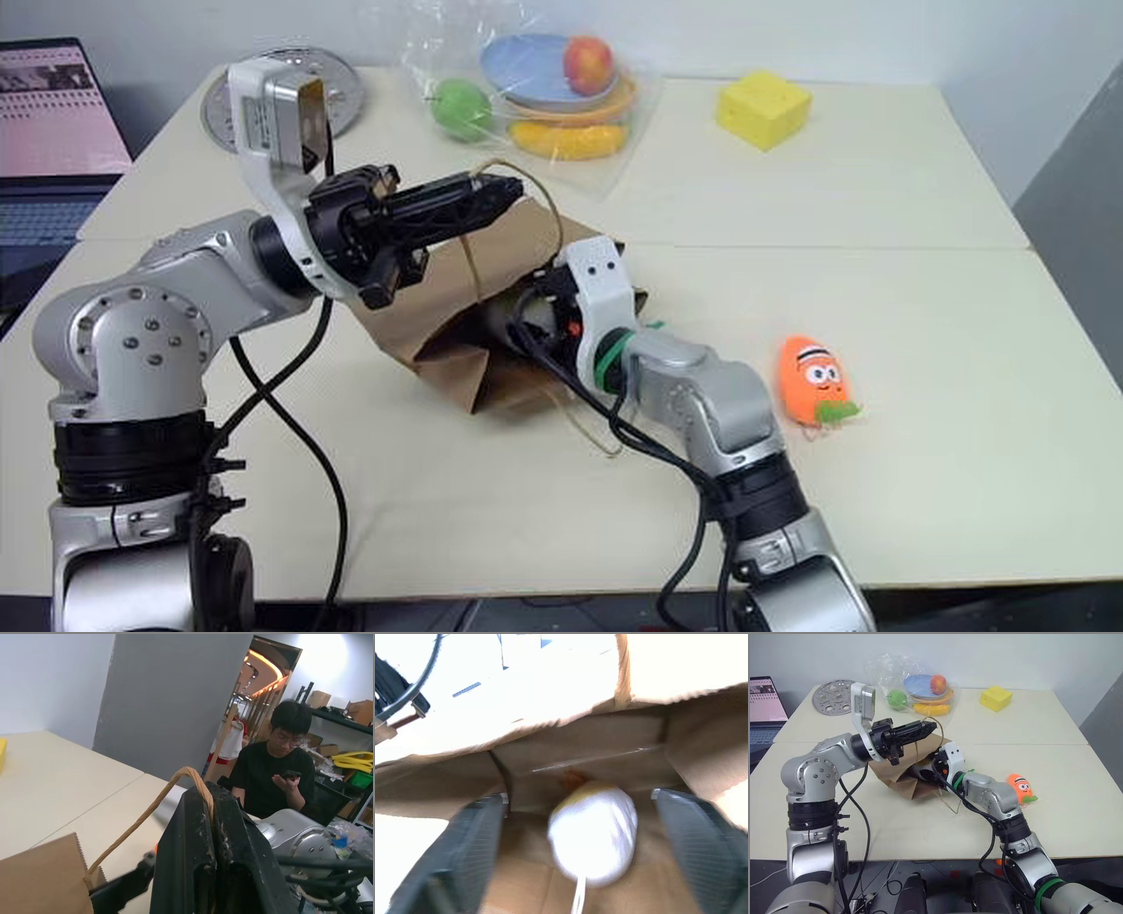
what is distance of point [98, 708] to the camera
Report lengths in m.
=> 0.922
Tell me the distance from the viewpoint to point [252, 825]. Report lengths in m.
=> 0.068
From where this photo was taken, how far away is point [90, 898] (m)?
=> 0.143
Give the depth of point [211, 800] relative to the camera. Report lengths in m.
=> 0.075
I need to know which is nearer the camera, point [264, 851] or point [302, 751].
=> point [264, 851]
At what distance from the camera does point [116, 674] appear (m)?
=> 0.887
